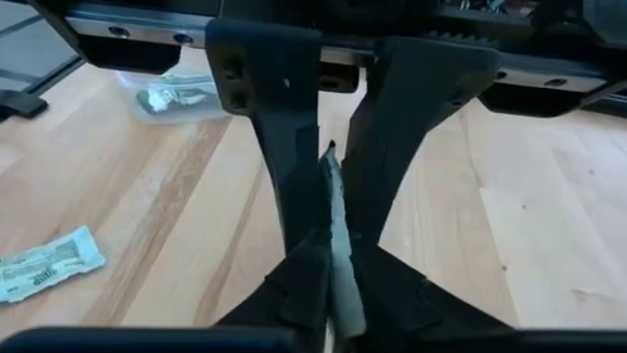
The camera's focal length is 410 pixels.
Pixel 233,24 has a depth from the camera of 10.7 cm.
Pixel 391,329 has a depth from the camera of 6.8 cm.
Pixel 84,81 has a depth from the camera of 40.1 cm.
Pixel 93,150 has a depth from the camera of 32.2 cm.
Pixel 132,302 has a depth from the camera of 22.7 cm.
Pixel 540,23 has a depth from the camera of 12.0 cm.
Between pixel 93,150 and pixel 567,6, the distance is 32.6 cm.
